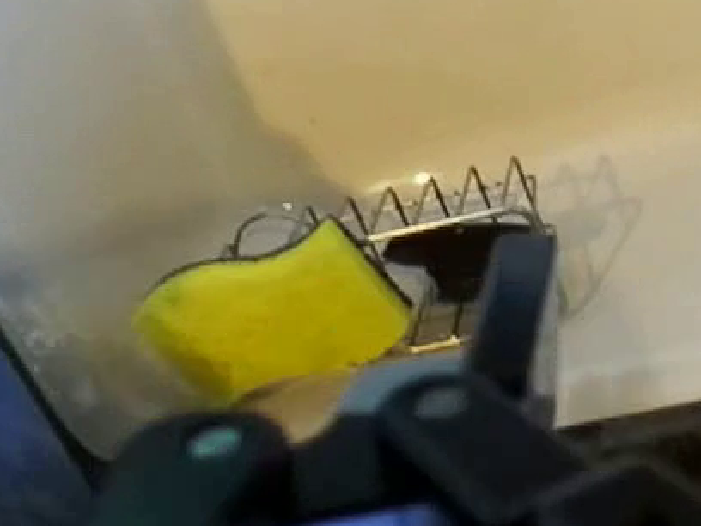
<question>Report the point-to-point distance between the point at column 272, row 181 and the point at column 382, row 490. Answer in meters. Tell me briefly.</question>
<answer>0.671 meters</answer>
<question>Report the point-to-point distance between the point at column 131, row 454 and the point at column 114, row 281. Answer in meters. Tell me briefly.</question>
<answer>0.571 meters</answer>
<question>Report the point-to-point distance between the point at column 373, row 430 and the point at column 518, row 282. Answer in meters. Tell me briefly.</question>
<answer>0.035 meters</answer>
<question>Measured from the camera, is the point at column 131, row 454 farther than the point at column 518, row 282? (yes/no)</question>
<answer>no</answer>
